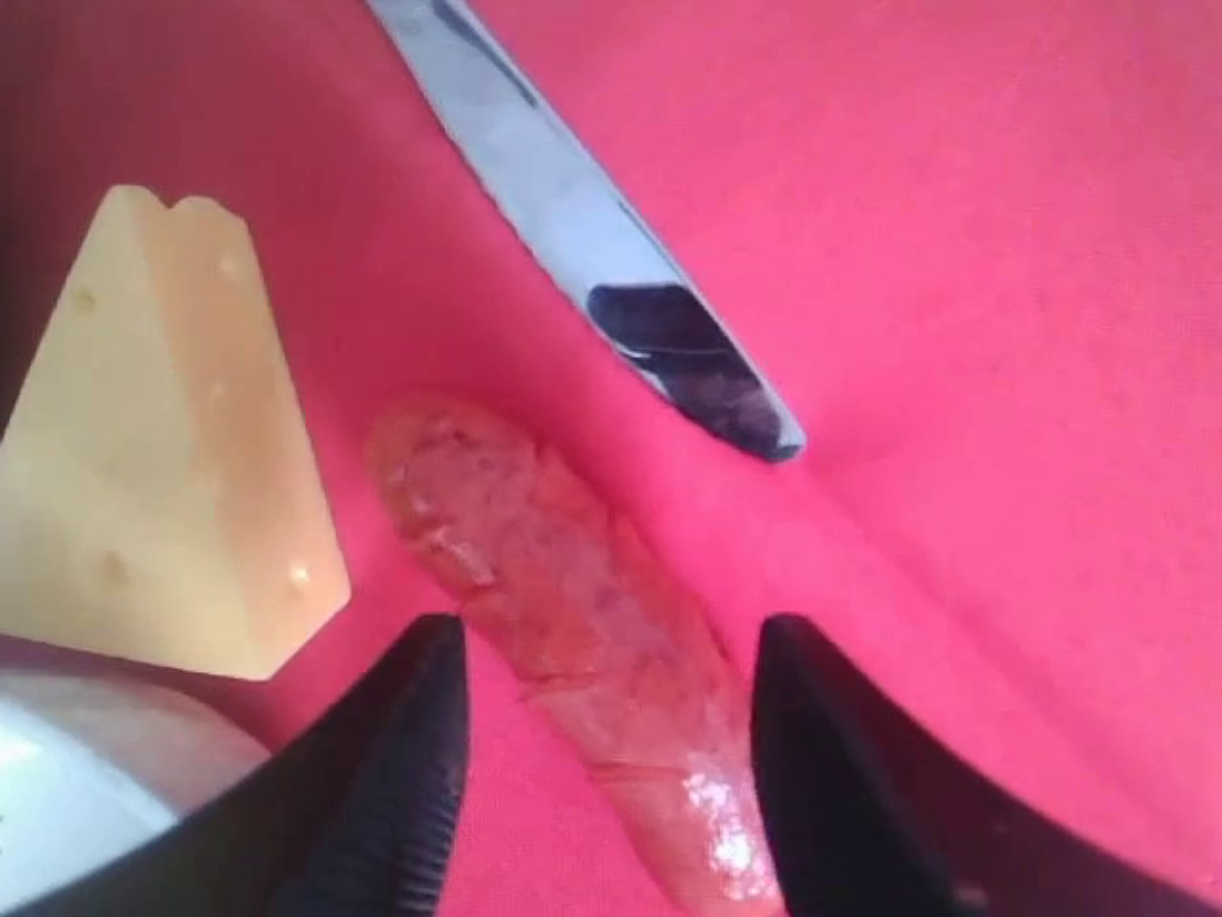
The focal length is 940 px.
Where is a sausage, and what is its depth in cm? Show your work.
Pixel: (554, 574)
Edge pixels: (525, 706), (684, 587)
Size in the image = sqrt((684 - 525)**2 + (706 - 587)**2) = 199 px
Physical size ~ 2.9 cm
Depth = focal length * physical size / size in the image = 940 * 2.9 / 199 = 13.7 cm
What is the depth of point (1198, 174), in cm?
13.2
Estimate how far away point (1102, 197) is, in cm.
13.5
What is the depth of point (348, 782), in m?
0.078
